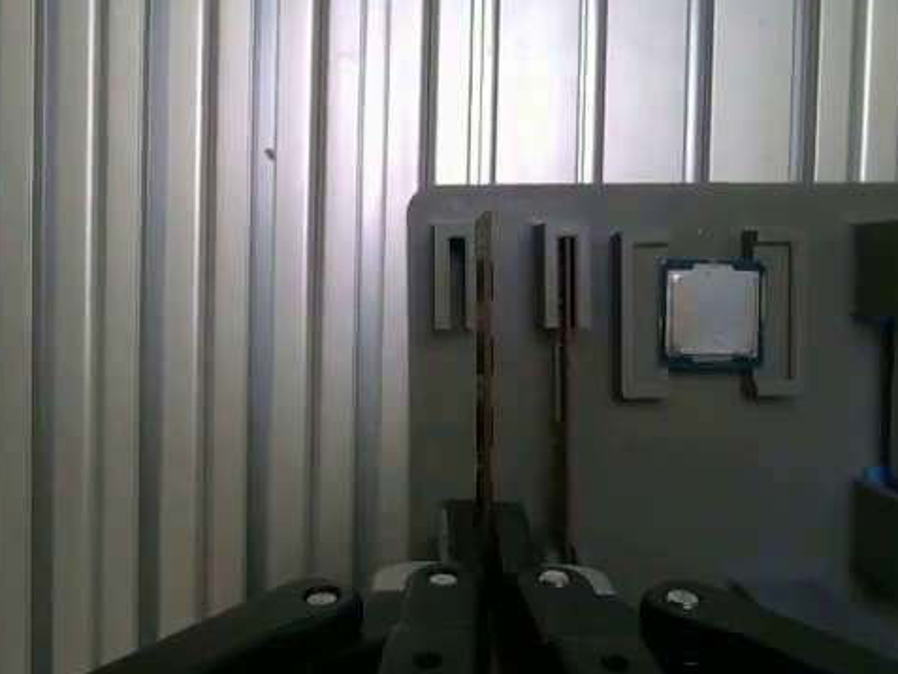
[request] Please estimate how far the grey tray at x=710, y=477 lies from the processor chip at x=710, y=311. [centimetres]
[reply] Around 6.1 cm, point to point.
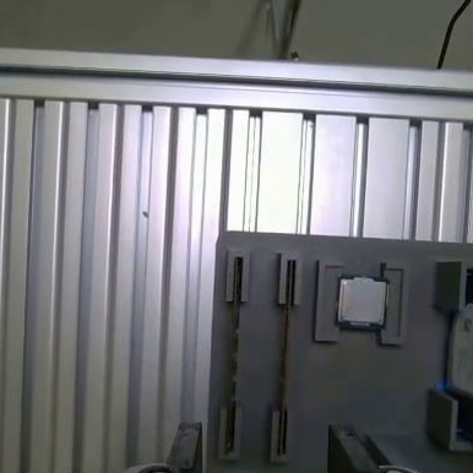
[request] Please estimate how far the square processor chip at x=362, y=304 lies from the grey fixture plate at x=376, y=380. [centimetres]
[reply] Around 5.9 cm, point to point.
